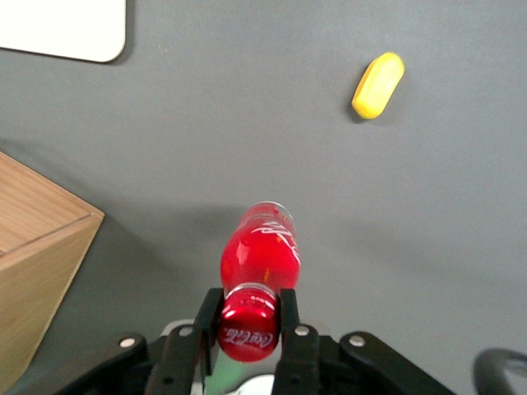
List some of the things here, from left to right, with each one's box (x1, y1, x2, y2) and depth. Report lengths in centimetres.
- wooden box: [0, 152, 104, 393]; 39.0 cm
- white board: [0, 0, 126, 63]; 42.1 cm
- yellow capsule-shaped object: [352, 52, 404, 119]; 37.8 cm

